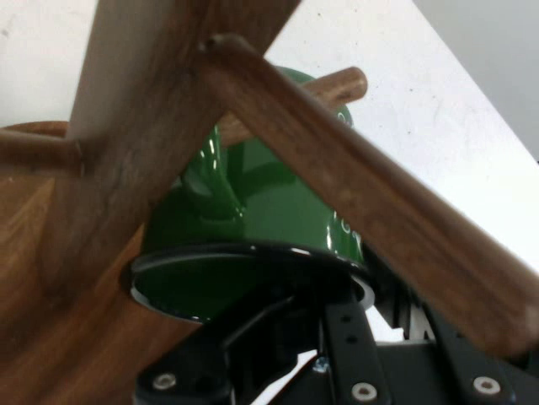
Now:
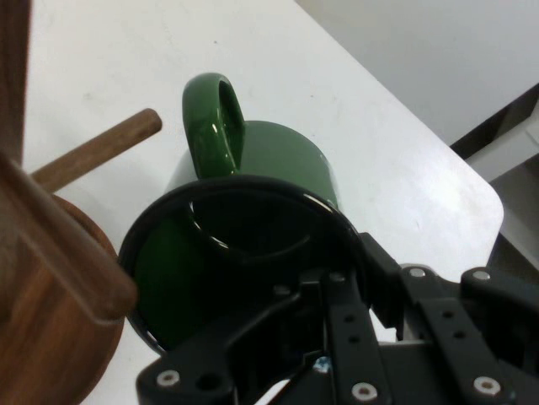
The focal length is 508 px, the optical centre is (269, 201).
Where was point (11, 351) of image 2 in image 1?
[90, 318]
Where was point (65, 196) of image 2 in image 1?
hidden
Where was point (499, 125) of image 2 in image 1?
out of view
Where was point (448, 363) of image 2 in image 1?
on the gripper
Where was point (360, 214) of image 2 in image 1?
hidden
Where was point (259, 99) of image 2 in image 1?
hidden
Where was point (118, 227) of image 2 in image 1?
hidden
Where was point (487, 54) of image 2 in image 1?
out of view
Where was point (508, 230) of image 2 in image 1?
out of view
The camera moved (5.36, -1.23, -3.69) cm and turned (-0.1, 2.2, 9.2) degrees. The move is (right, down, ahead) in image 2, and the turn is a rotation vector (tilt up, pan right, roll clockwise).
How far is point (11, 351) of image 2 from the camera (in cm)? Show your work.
In image 1: (90, 318)
Lens distortion: small
Without the rotation = (90, 318) rotated by (0.1, -2.2, -9.2) degrees = (89, 348)
Disparity in x = 89 - 11 = 78 px
Pixels from centre = 89 - 269 = -180 px
Depth = (focal length × move right - pixels from centre × move ahead) / disparity = (508 × 5.36 - (-180) × (-3.69)) / 78 = (2722.88 - 664.2) / 78 = 2058.68 / 78 = 26.4 cm
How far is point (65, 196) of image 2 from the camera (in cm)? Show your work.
In image 1: hidden, so can't triangulate
Estimated depth ≈ 33.7 cm
